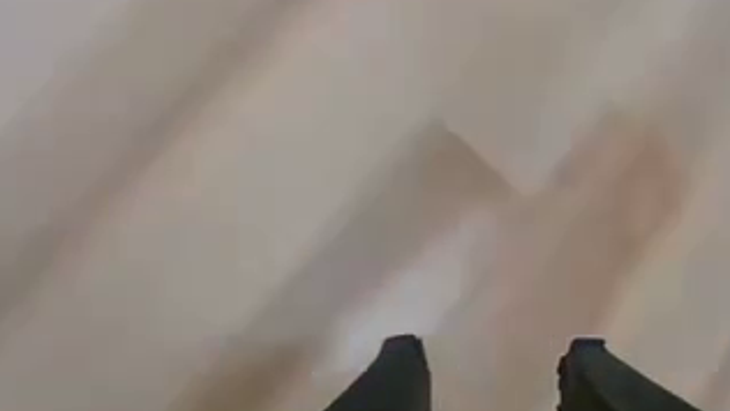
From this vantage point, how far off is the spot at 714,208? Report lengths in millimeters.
Roughly 253mm
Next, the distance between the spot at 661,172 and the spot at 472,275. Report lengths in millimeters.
Roughly 79mm
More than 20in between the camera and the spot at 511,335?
No
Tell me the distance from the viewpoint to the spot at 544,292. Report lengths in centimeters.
Roughly 23.5cm
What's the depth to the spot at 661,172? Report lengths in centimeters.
Roughly 25.1cm
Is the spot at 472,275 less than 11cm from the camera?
No
